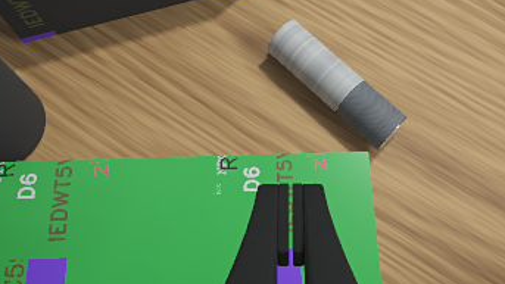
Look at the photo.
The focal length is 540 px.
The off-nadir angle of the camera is 18 deg.
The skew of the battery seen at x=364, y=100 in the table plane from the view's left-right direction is 45 deg.
